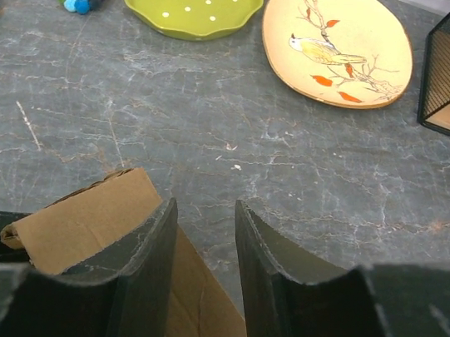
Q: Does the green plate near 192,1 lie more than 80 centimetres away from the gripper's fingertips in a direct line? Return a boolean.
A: False
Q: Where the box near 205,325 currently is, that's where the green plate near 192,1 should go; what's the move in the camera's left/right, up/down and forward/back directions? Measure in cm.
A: 2.0 centimetres right, 28.6 centimetres down, 27.6 centimetres back
